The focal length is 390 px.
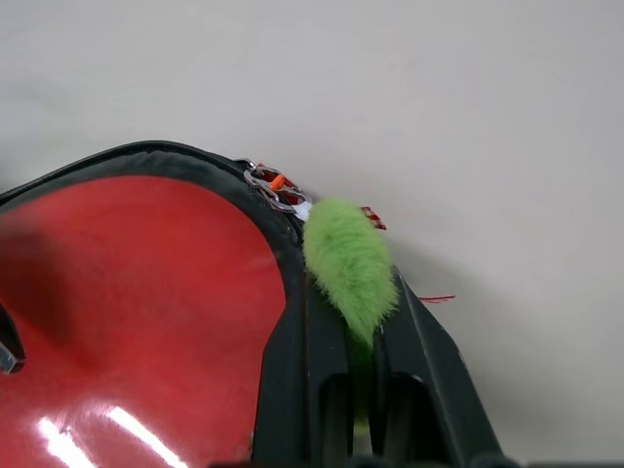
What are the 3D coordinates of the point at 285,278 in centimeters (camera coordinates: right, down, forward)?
(-0.7, 1.3, 10.8)

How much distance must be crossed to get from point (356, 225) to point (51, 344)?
0.103 metres

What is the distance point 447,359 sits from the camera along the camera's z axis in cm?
6.4

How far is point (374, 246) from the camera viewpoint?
7.7cm

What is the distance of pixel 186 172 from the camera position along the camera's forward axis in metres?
0.139

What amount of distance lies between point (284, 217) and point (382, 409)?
71mm

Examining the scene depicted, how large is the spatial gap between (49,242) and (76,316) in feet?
0.102

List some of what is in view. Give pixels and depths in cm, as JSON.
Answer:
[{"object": "green tag", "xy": [349, 265], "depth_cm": 7.3}]

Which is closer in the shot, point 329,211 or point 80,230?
point 329,211

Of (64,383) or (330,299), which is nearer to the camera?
(330,299)

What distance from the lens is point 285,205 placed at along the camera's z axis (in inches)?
4.94

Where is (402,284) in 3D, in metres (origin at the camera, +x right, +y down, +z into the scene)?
(0.019, 0.010, 0.076)

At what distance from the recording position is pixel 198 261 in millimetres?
119

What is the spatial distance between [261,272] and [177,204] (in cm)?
4.3

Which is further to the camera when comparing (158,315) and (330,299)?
(158,315)

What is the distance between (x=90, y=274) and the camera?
0.407 ft

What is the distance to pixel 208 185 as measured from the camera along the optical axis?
0.440ft

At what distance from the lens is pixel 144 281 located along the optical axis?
120 mm
